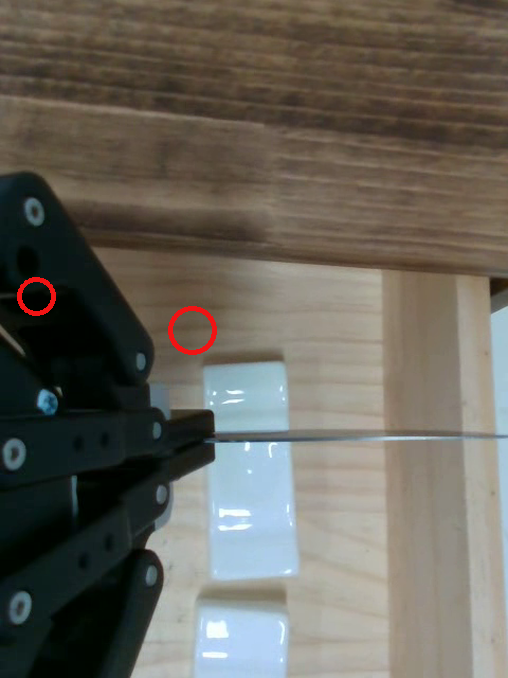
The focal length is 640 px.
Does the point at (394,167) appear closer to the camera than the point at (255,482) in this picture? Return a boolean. true
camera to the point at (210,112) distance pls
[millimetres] about 243 mm
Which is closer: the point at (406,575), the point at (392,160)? the point at (392,160)
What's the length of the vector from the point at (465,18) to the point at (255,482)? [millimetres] about 222 mm
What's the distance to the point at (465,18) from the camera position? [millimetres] about 271 mm
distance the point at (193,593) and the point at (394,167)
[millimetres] about 214 mm
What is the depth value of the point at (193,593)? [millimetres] about 309 mm
